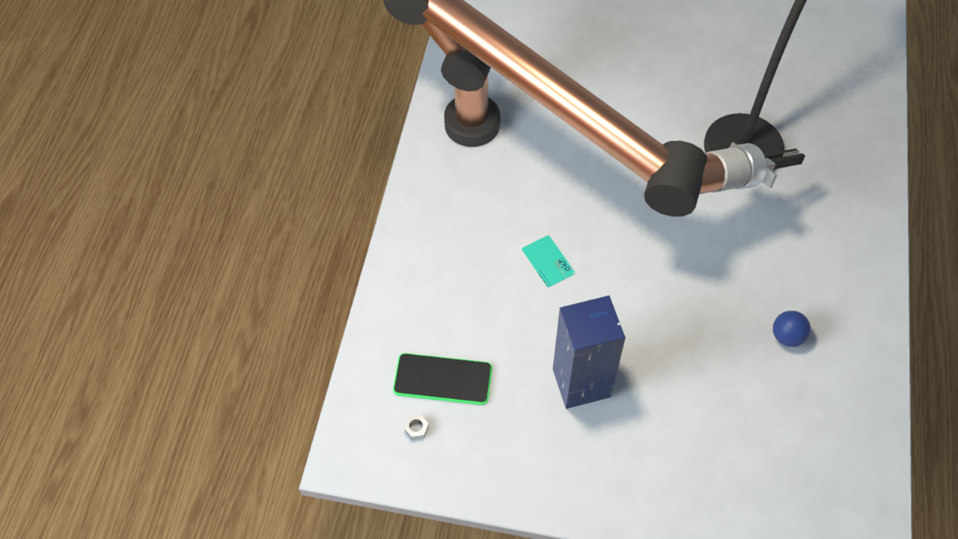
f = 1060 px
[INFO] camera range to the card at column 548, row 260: 174 centimetres
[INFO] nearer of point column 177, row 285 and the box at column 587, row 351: the box at column 587, row 351
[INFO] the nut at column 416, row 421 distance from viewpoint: 159 centimetres
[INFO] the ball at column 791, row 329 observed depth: 162 centimetres
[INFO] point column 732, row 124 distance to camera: 186 centimetres
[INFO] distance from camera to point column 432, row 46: 198 centimetres
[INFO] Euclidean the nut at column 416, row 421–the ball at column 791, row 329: 59 centimetres
